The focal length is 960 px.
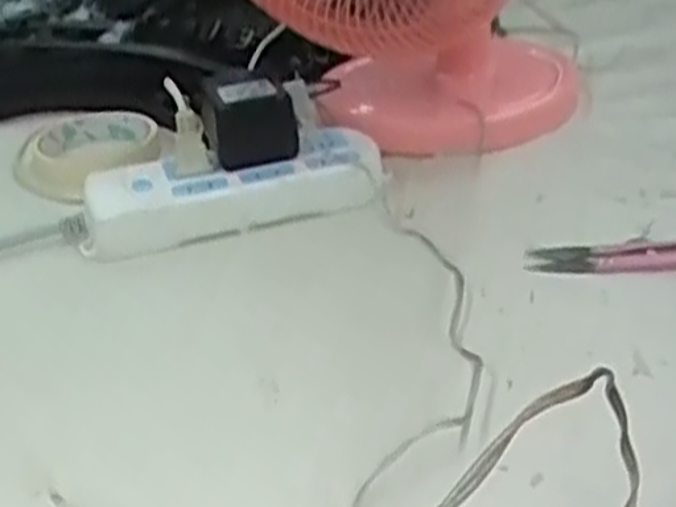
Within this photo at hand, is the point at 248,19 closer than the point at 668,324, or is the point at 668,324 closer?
the point at 668,324

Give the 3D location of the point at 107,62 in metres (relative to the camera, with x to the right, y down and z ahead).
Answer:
(-0.190, -0.157, 0.791)

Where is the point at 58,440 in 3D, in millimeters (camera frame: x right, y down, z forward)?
(-124, 83, 426)

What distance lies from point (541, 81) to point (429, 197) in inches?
9.03

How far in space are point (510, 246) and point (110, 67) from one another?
402 millimetres

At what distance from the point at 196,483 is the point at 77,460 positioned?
60 millimetres

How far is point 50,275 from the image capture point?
1.848 ft

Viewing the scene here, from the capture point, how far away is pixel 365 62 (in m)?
0.69

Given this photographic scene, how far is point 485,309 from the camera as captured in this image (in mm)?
491

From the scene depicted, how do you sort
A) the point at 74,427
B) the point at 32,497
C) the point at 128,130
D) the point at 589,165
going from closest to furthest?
the point at 32,497 → the point at 74,427 → the point at 589,165 → the point at 128,130

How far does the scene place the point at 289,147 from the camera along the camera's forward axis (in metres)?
0.61

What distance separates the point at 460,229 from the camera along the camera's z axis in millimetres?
564

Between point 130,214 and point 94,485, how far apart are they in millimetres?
211

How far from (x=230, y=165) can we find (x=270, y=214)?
4.2cm

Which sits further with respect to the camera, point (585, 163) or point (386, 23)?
point (386, 23)

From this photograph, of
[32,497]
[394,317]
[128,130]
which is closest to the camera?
[32,497]

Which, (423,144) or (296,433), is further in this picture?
(423,144)

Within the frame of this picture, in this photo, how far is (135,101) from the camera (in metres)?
0.74

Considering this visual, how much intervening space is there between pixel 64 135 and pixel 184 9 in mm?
172

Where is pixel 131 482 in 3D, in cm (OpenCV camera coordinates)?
(-8.5, 9.5, 39.7)

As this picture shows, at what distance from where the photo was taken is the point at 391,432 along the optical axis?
1.345 ft

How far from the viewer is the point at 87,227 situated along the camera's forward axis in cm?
58.4

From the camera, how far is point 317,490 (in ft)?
1.27
